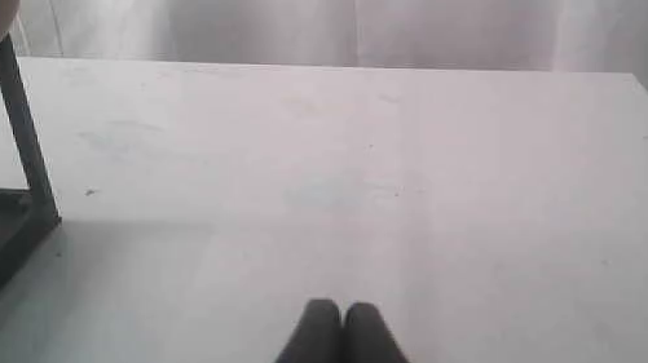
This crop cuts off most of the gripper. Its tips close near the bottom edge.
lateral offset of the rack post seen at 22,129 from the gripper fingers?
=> 20.4 cm to the left
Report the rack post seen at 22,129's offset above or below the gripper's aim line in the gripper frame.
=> 4.4 cm down
